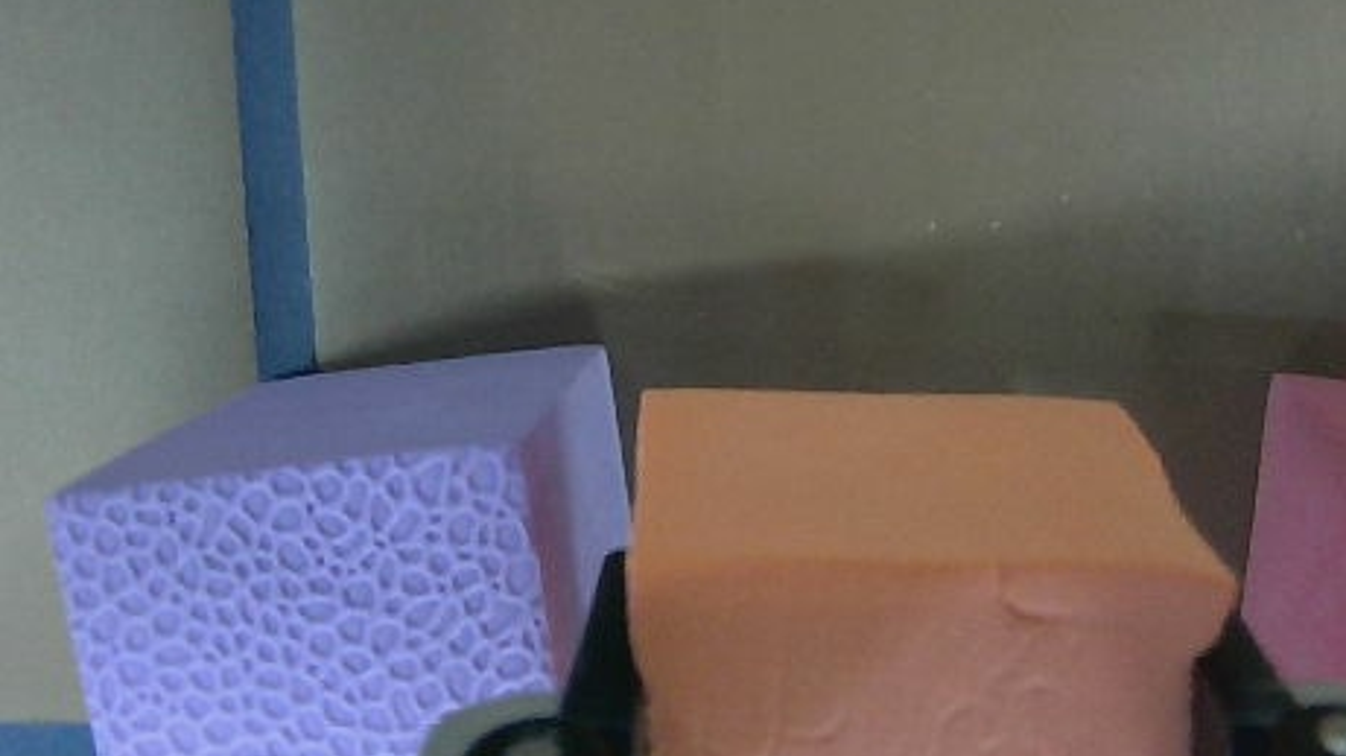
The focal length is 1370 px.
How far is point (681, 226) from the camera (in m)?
0.223
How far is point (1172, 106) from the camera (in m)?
0.219
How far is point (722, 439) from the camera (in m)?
0.161
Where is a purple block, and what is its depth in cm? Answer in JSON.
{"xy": [340, 561], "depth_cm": 16.7}
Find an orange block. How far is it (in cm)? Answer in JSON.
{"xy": [924, 620], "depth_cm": 13.7}
